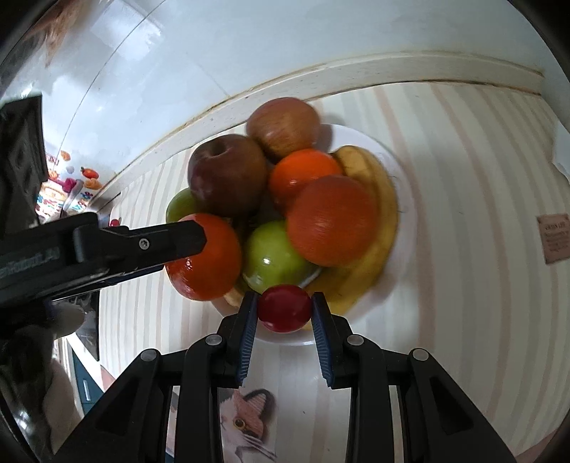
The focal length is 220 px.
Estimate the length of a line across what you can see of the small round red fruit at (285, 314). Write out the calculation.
Actual size ≈ 2.7 cm
Opposite edges: (285, 284), (285, 333)
Size in the image = 333 - 284 = 49 px
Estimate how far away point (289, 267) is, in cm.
14.9
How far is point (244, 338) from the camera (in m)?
0.08
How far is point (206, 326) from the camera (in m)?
0.23
